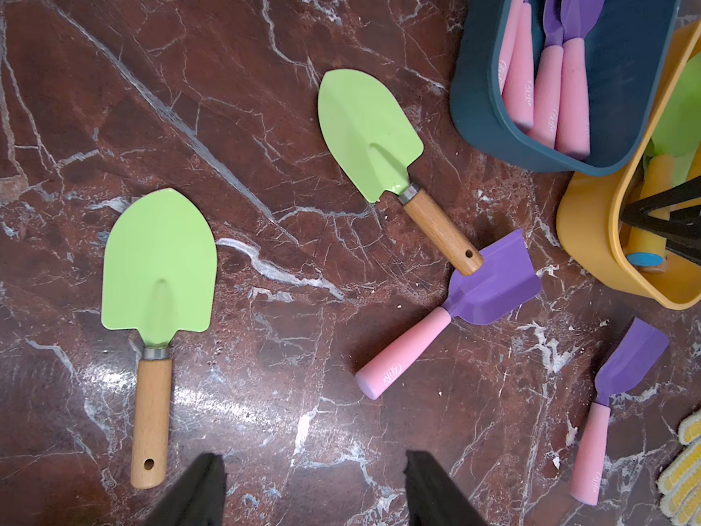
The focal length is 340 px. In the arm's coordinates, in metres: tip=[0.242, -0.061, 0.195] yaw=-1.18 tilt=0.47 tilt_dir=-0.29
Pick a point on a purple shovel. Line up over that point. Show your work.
Purple shovel: pixel (485, 294)
Where the gripper would land: (242, 320)
Gap right in the image ≈ 0.231 m
Gap up in the image ≈ 0.009 m
Image right, in the arm's axes = (cos(yaw), sin(yaw)) = (cos(-1.18), sin(-1.18)) = (0.381, -0.925)
Image up, in the arm's axes = (-sin(yaw), cos(yaw)) = (0.925, 0.381)
Move = gap right × image right + gap up × image up = 0.231 × (0.381, -0.925) + 0.009 × (0.925, 0.381) = (0.096, -0.210) m
Goal = tip + move = (0.242, -0.061) + (0.096, -0.210) = (0.338, -0.271) m
Length of the move = √(0.096² + (-0.210)²) = 0.231 m
Already lined up (within 0.02 m)? 0.231 ≥ 0.02, so no
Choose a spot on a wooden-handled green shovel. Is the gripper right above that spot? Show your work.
Wooden-handled green shovel: pixel (161, 250)
Where the gripper would land: (242, 320)
Gap right in the image ≈ -0.056 m
Gap up in the image ≈ 0.053 m
Image right, in the arm's axes = (cos(yaw), sin(yaw)) = (cos(-1.18), sin(-1.18)) = (0.381, -0.925)
Image up, in the arm's axes = (-sin(yaw), cos(yaw)) = (0.925, 0.381)
Move = gap right × image right + gap up × image up = -0.056 × (0.381, -0.925) + 0.053 × (0.925, 0.381) = (0.028, 0.072) m
Goal = tip + move = (0.242, -0.061) + (0.028, 0.072) = (0.270, 0.011) m
Length of the move = √(0.028² + 0.072²) = 0.077 m
Lined up (within 0.02 m)? 0.077 ≥ 0.02, so no
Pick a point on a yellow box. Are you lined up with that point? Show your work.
Yellow box: pixel (590, 206)
Where the gripper would land: (242, 320)
Gap right in the image ≈ 0.310 m
Gap up in the image ≈ 0.085 m
Image right, in the arm's axes = (cos(yaw), sin(yaw)) = (cos(-1.18), sin(-1.18)) = (0.381, -0.925)
Image up, in the arm's axes = (-sin(yaw), cos(yaw)) = (0.925, 0.381)
Move = gap right × image right + gap up × image up = 0.310 × (0.381, -0.925) + 0.085 × (0.925, 0.381) = (0.197, -0.254) m
Goal = tip + move = (0.242, -0.061) + (0.197, -0.254) = (0.439, -0.315) m
Length of the move = √(0.197² + (-0.254)²) = 0.321 m
Lined up (within 0.02 m)? 0.321 ≥ 0.02, so no
